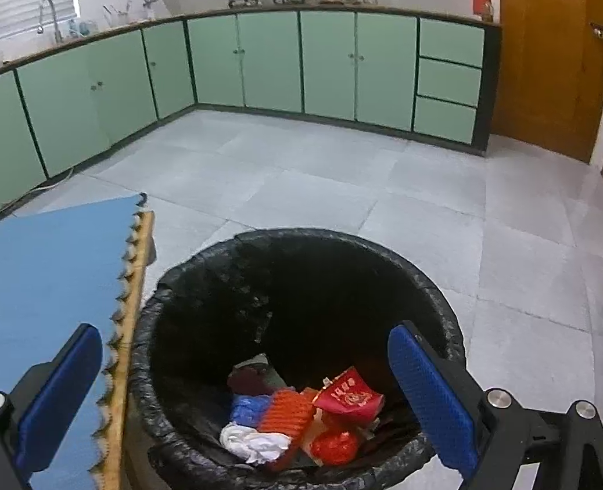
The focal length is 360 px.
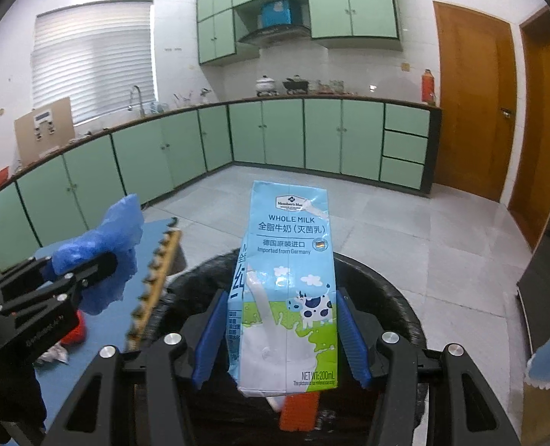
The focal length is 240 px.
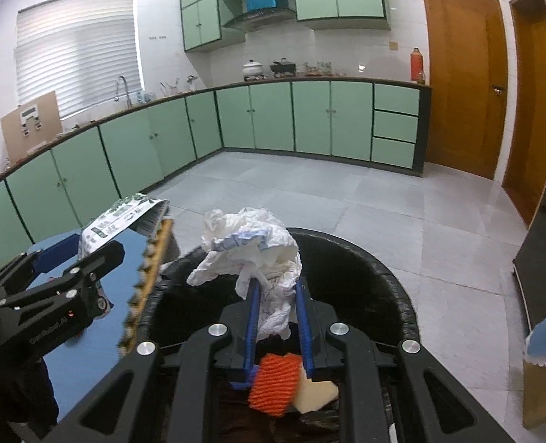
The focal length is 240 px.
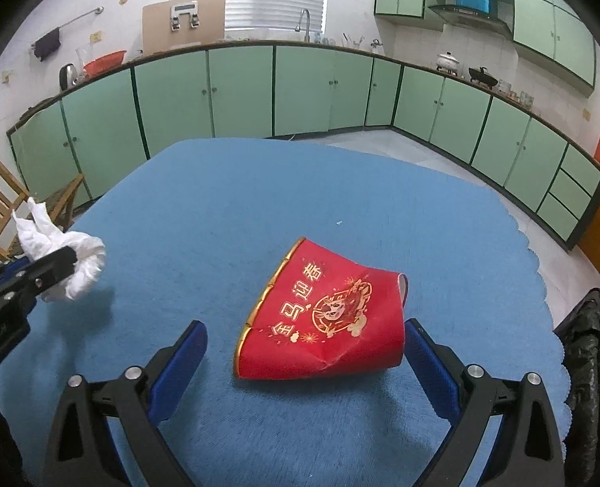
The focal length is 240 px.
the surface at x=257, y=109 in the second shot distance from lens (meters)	2.2
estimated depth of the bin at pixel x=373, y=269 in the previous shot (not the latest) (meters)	0.3
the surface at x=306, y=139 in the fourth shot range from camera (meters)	1.7
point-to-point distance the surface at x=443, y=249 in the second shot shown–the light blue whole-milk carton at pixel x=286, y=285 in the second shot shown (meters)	1.4
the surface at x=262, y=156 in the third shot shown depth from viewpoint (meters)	2.4
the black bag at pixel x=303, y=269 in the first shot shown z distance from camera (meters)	0.5
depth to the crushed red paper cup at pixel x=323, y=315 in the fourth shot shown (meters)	0.1
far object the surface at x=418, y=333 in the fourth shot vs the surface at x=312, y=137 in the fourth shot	surface at x=312, y=137 in the fourth shot
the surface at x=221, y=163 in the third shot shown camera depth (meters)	2.3
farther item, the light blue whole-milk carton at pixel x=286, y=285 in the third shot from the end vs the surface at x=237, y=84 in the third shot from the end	surface at x=237, y=84 in the third shot from the end
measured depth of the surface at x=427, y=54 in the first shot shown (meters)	1.7
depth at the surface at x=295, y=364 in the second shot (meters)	0.1
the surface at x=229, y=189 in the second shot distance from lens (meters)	2.0
